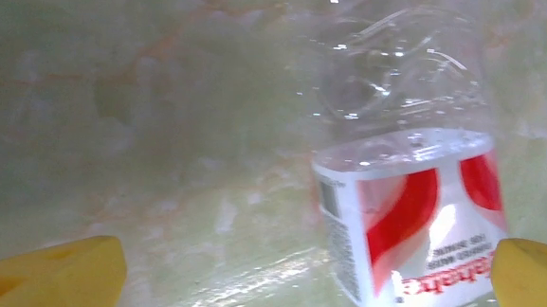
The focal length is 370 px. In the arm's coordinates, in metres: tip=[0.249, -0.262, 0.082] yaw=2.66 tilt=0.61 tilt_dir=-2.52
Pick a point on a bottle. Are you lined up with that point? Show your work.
Bottle: pixel (403, 164)
Where the gripper would land if lowered vertically: (260, 190)
Gap right in the image ≈ 0.032 m
Gap up in the image ≈ 0.017 m
Image right, in the arm's axes = (cos(yaw), sin(yaw)) = (cos(2.66), sin(2.66)) = (-0.886, 0.463)
Image up, in the arm's axes = (-sin(yaw), cos(yaw)) = (-0.463, -0.886)
Move = gap right × image right + gap up × image up = 0.032 × (-0.886, 0.463) + 0.017 × (-0.463, -0.886) = (-0.036, 0.000) m
New position = tip + move = (0.249, -0.262) + (-0.036, 0.000) = (0.213, -0.262) m
Length of the move = √((-0.036)² + 0.000²) = 0.036 m
Lined up (within 0.02 m)? 0.036 ≥ 0.02, so no
